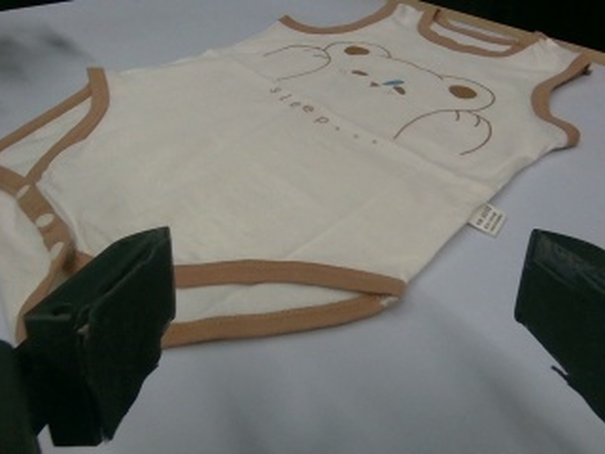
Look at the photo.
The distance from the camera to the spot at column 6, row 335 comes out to 16.1 cm.
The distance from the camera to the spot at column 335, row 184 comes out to 23.0 cm.
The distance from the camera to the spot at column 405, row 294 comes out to 17.5 cm.
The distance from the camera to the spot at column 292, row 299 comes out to 17.3 cm.
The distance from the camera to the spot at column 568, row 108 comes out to 29.8 cm.
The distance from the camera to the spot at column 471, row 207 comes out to 21.6 cm.
